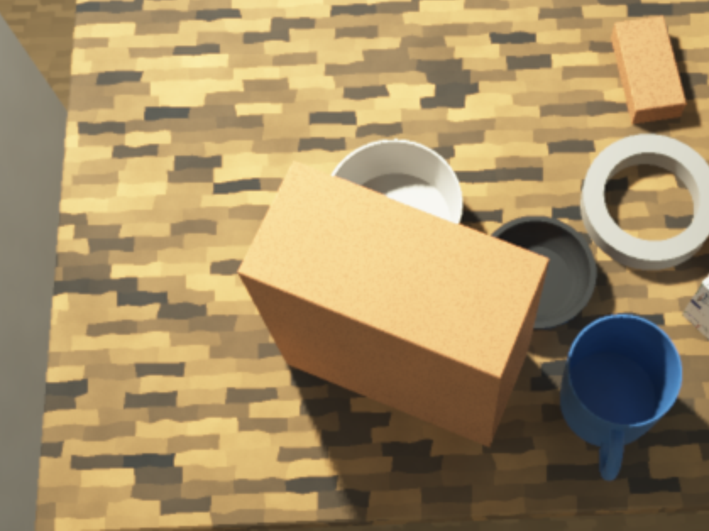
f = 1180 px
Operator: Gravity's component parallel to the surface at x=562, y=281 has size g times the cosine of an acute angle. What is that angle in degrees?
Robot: 88°
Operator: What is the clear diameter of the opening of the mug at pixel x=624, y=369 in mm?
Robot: 76 mm
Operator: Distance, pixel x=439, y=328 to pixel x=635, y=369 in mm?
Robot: 264 mm
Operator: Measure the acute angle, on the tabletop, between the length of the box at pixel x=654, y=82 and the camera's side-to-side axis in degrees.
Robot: 82°
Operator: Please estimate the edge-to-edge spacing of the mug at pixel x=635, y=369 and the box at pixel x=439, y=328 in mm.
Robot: 30 mm
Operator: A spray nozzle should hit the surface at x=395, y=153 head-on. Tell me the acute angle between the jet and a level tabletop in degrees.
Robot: 7°
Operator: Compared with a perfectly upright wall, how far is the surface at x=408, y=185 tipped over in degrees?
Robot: 89°
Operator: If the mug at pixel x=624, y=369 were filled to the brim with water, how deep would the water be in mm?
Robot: 89 mm
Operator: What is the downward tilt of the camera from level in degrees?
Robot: 71°
